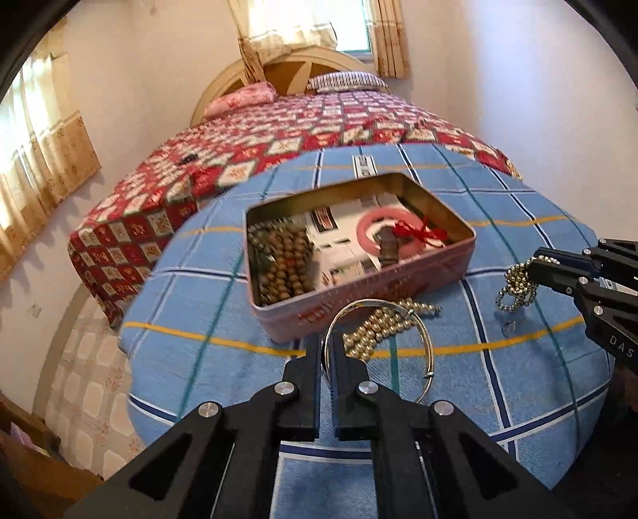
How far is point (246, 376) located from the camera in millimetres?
171

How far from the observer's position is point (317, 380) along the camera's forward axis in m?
0.08

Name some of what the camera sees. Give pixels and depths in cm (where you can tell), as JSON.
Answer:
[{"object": "red patterned quilt", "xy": [278, 132], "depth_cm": 66.0}, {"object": "open pink tin box", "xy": [431, 279], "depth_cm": 19.6}, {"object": "blue checked cloth", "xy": [518, 379], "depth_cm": 13.4}, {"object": "silver bead chain", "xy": [516, 288]}, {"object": "red ribbon", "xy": [414, 231], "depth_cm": 23.6}, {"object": "pink ring", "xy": [382, 222]}]

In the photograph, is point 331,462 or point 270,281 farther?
point 270,281

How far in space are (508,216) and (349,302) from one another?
26.6 centimetres

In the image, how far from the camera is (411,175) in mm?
352

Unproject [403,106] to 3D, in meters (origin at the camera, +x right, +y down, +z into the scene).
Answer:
(0.388, -0.798, 0.915)

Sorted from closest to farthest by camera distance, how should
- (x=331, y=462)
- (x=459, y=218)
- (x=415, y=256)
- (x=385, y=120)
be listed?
(x=331, y=462) → (x=459, y=218) → (x=415, y=256) → (x=385, y=120)

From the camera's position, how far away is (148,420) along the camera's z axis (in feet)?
0.44

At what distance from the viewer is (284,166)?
16.58 inches

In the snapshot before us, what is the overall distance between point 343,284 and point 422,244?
124 mm

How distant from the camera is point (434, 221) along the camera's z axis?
25.0 centimetres

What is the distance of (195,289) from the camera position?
238 millimetres

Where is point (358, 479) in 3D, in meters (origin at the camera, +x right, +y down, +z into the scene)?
(0.022, 0.124, 0.110)

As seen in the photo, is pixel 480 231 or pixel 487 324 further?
pixel 480 231

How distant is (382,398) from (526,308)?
20.6cm

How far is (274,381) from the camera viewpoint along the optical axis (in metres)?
0.17

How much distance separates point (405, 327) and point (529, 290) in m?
0.11
